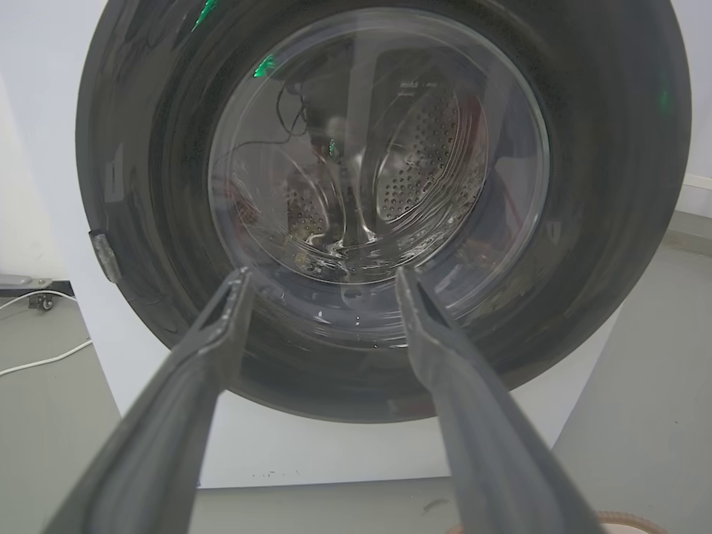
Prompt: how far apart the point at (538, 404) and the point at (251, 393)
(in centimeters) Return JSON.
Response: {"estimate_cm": 41.1}

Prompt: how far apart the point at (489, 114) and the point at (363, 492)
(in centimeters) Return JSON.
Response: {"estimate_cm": 58.9}

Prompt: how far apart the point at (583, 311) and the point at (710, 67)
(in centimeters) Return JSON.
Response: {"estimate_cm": 25.1}

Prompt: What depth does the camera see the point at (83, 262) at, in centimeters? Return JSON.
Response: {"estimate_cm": 33.6}

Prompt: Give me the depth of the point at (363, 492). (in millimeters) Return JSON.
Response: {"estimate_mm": 601}

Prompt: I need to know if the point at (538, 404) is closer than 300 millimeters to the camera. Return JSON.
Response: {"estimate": false}

